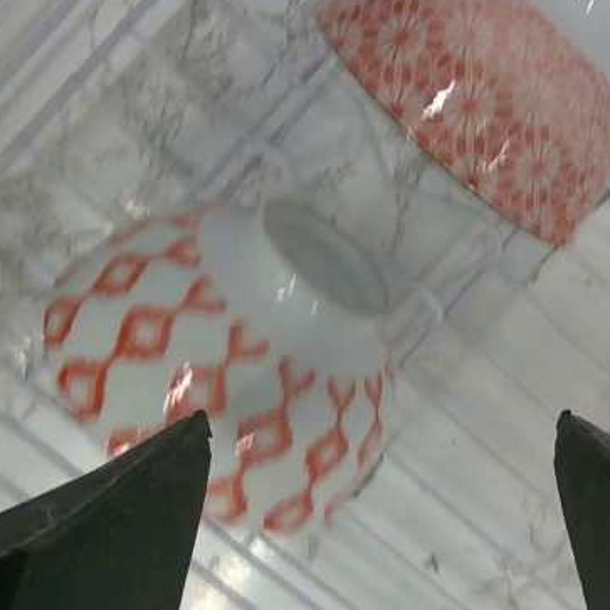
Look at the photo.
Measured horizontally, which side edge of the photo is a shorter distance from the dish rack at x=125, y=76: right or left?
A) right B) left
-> B
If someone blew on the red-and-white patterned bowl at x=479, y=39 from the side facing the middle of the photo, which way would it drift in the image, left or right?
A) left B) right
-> B
